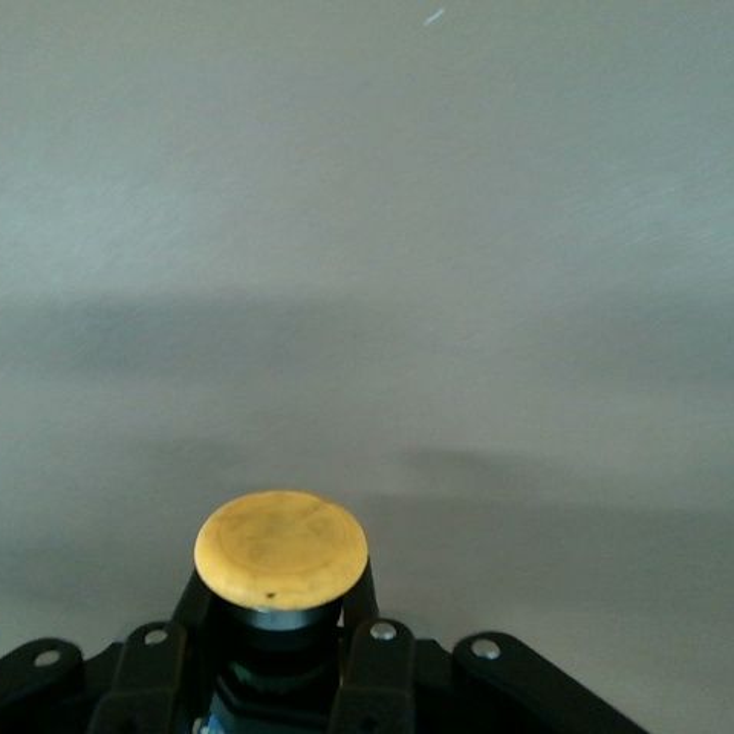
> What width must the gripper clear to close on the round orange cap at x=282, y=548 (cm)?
4.1 centimetres
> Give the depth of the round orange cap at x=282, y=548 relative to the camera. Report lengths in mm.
139 millimetres
